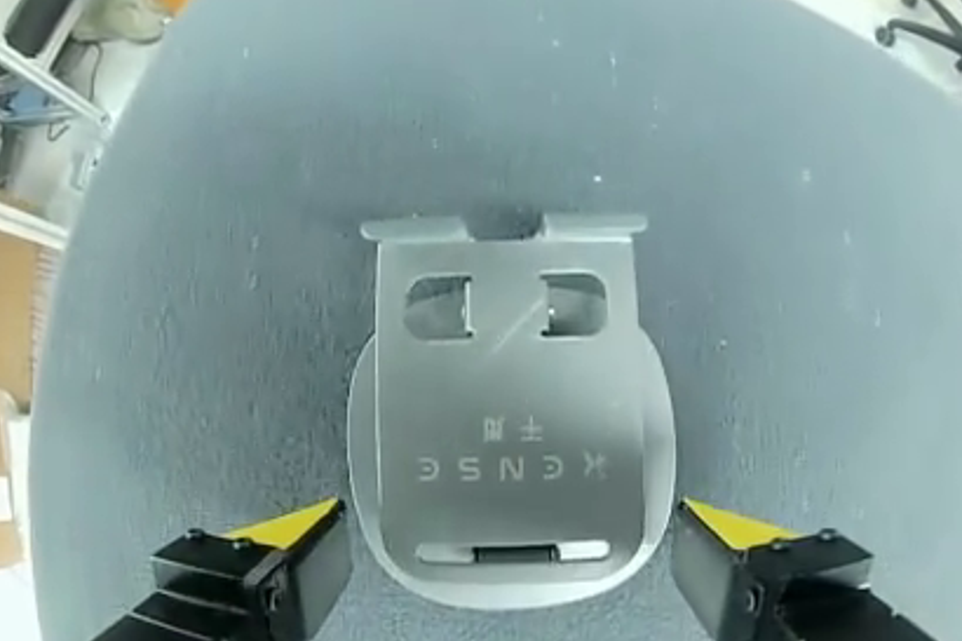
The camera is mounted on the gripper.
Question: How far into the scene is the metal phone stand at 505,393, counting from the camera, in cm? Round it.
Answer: 11

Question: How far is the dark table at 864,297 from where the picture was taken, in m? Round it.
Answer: 0.13

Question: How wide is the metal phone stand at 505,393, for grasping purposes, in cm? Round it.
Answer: 9

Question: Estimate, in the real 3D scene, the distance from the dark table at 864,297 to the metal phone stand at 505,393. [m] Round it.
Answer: 0.12

